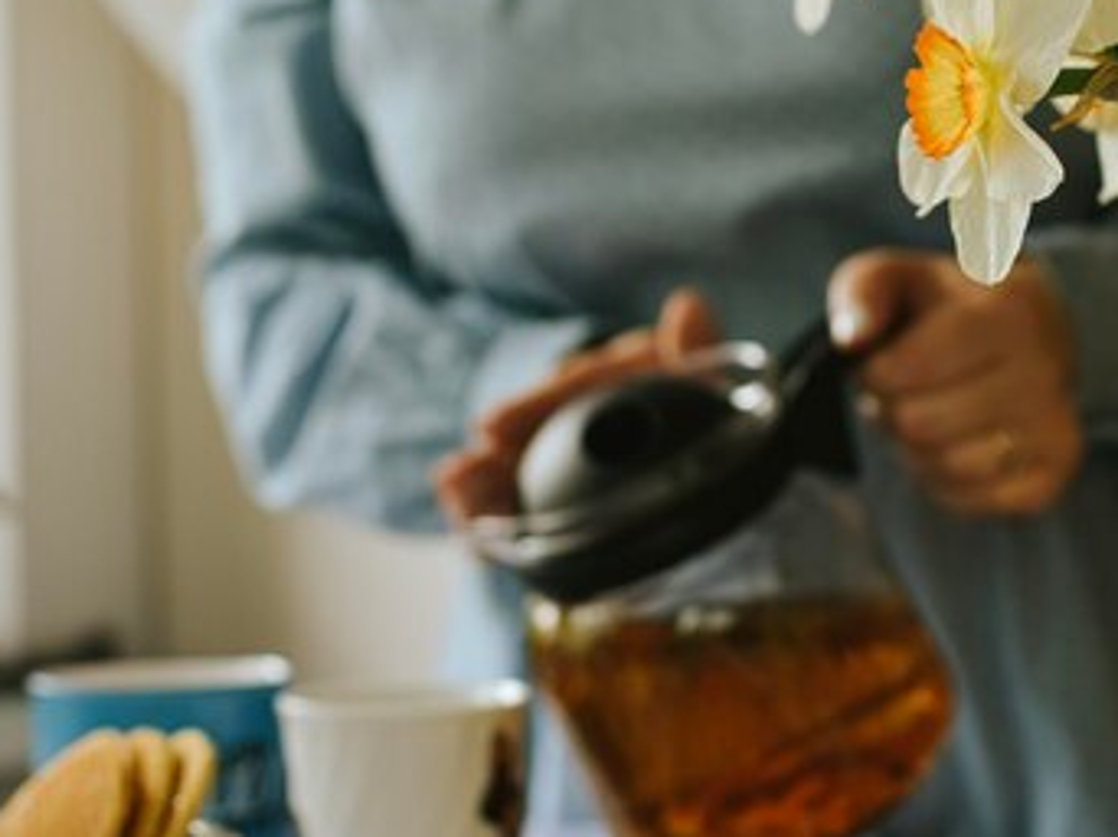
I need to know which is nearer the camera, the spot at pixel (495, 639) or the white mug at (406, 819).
white mug at (406, 819)
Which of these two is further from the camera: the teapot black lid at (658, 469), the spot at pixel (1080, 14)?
teapot black lid at (658, 469)
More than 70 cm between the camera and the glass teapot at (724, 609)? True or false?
True.
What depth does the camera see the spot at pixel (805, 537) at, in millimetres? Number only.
1248
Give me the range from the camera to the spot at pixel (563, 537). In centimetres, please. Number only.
120.5
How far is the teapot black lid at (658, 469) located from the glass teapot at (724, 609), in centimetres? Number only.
6.0
